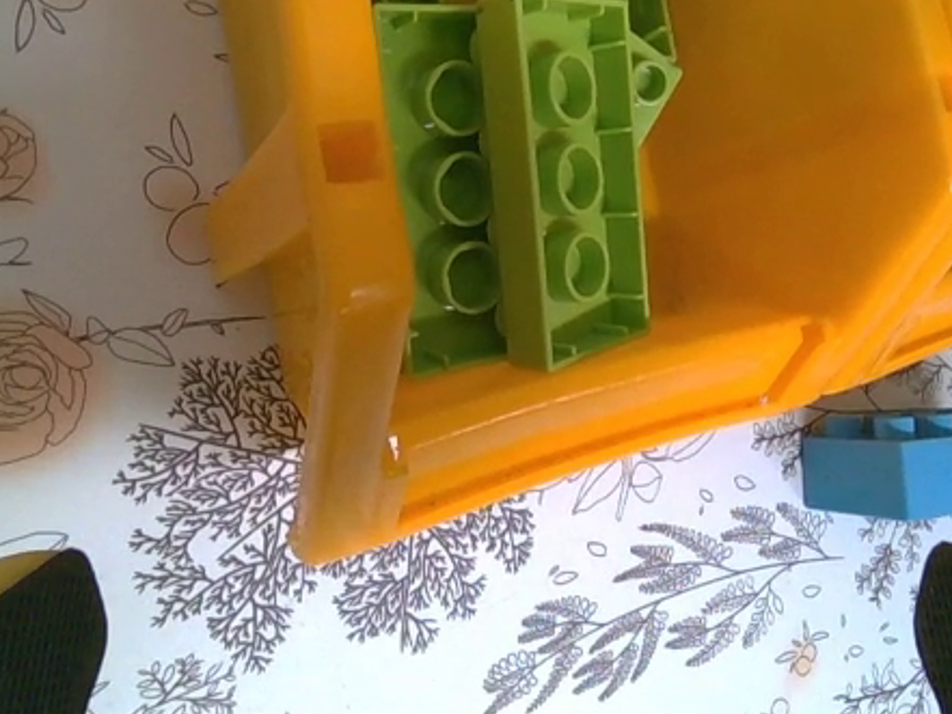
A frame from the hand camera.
Prompt: If a waterline drawn on the image rose steadily from its bottom edge, which of the green brick near <553, 50> or the blue studded plastic brick near <931, 462> would it reach last?
Response: the green brick

Prompt: A point further along the ray from the blue studded plastic brick near <931, 462> past the green brick near <553, 50> lies on which side of the green brick near <553, 50>, right or left?
Response: left

Prompt: Suppose a hand passes sideways just in front of the lens, blocking the green brick near <553, 50> earlier than the blue studded plastic brick near <931, 462>. From which side, right or left, did it enter?
Response: left

